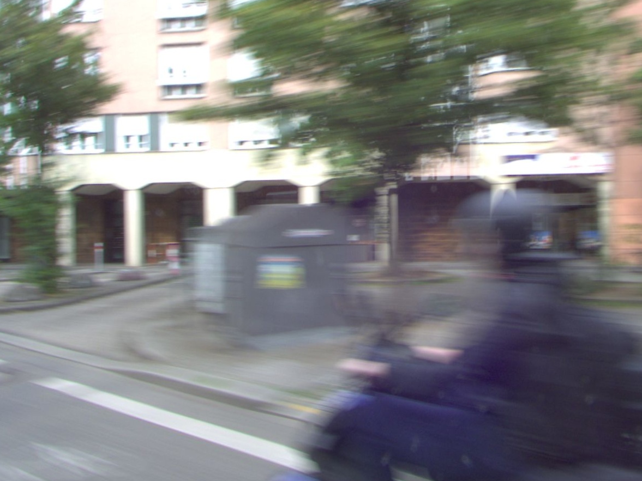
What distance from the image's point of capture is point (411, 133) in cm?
844

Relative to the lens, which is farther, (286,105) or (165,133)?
(165,133)

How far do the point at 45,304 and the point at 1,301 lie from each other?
92 cm

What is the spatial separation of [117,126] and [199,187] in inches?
164

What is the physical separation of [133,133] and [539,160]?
16873 millimetres

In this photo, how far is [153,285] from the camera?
1597cm

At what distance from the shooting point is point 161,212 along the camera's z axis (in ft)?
86.1

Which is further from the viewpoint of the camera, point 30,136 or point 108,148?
point 108,148

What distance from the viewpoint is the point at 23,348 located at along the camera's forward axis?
318 inches

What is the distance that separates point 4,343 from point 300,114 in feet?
18.0

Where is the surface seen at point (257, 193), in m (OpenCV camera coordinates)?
(-2.83, -2.06, 25.04)

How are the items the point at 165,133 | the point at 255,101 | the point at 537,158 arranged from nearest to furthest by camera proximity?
the point at 255,101
the point at 537,158
the point at 165,133

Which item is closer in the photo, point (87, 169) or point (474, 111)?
point (474, 111)

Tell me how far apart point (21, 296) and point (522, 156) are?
54.0ft

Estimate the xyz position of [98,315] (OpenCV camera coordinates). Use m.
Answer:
(-4.12, 1.35, 10.70)

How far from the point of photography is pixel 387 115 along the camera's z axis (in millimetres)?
6940

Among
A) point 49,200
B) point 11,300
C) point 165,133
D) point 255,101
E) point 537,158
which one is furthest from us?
point 165,133

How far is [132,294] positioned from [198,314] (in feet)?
15.3

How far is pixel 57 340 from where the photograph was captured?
8.55 m

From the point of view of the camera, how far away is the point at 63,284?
13.6 meters

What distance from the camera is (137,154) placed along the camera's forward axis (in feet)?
77.8

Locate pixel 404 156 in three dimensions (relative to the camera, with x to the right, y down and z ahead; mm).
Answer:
(1269, -1216, 7963)

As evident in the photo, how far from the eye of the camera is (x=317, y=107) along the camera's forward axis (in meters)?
6.55
